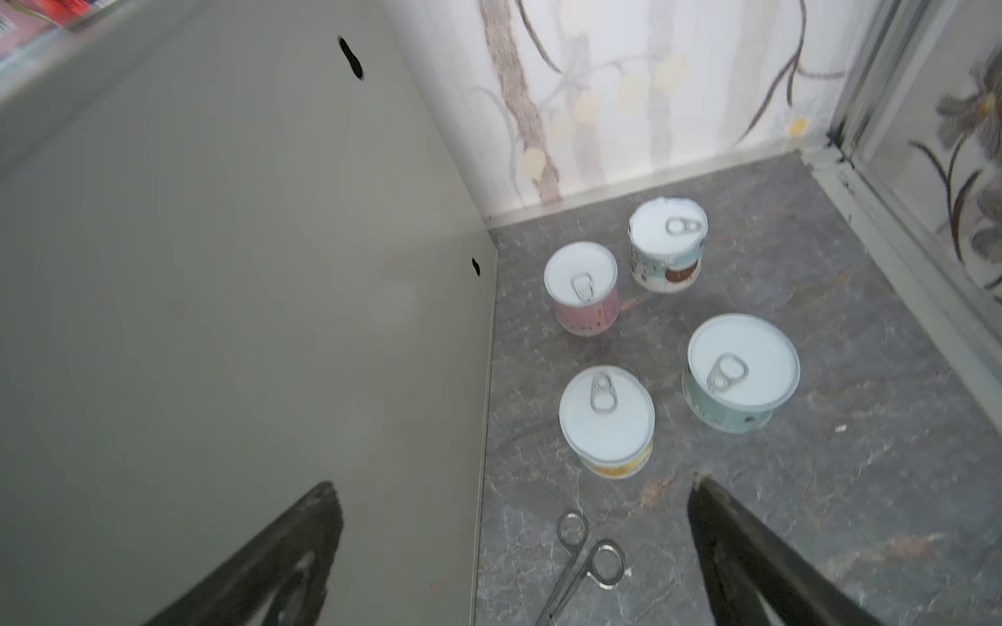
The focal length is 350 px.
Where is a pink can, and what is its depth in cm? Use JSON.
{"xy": [579, 275], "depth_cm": 36.7}
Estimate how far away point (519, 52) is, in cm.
40.3
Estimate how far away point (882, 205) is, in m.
0.398
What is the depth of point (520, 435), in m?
0.361
